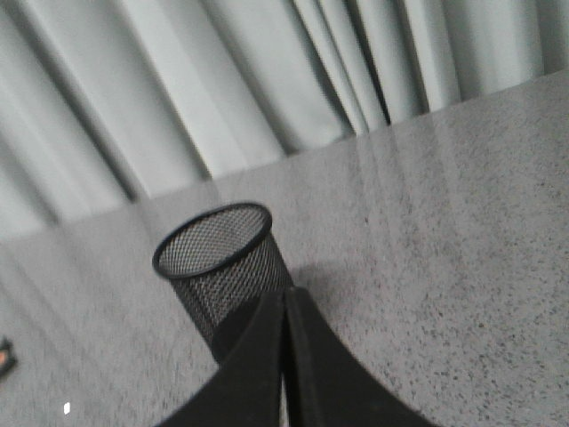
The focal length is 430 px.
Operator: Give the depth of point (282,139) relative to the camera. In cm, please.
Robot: roughly 70.7 centimetres
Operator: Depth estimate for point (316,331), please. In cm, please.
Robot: roughly 8.9 centimetres
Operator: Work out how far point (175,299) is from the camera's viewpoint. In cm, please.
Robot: roughly 42.9 centimetres
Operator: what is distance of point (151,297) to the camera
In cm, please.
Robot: roughly 44.8 centimetres
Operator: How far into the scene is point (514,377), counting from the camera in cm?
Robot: roughly 24.0 centimetres
